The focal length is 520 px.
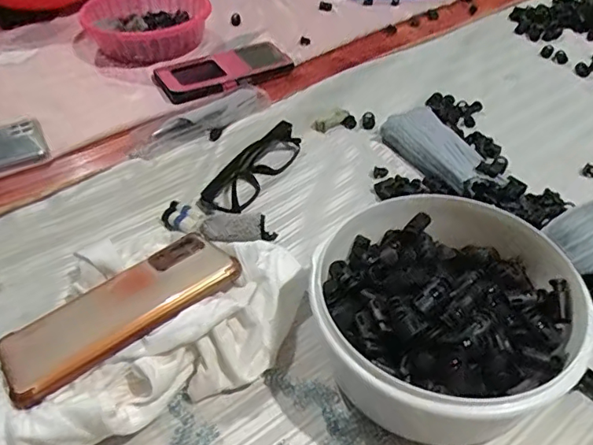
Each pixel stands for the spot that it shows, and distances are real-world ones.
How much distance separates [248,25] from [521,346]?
67.8 centimetres

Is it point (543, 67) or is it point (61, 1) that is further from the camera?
point (61, 1)

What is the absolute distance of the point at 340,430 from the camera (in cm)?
32.4

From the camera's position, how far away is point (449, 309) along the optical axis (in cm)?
29.9

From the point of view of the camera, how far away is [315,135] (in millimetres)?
567

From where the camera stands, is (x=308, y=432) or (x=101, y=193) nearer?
(x=308, y=432)

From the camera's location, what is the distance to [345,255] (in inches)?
14.30

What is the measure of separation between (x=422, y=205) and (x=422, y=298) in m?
0.092

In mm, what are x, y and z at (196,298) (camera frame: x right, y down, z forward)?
(-69, 52, 351)

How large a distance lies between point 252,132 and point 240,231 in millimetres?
140

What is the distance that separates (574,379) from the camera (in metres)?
0.272

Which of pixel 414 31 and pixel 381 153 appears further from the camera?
pixel 414 31

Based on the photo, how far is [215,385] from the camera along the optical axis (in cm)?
33.9

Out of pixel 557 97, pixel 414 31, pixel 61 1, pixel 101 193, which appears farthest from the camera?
pixel 61 1

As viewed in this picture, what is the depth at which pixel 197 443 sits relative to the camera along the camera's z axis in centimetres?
32.0

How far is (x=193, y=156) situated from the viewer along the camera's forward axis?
522 millimetres

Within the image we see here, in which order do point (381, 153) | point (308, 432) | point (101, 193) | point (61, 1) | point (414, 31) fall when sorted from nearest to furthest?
point (308, 432) < point (101, 193) < point (381, 153) < point (414, 31) < point (61, 1)

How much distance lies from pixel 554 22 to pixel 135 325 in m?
0.726

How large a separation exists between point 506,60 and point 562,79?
0.077m

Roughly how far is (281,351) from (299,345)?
15 mm

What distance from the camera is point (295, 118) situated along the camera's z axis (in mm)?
565

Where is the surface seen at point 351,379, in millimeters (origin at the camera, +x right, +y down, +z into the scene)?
(36, 104, 342)

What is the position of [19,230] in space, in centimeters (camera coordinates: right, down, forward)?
(-25.9, 0.7, 47.6)
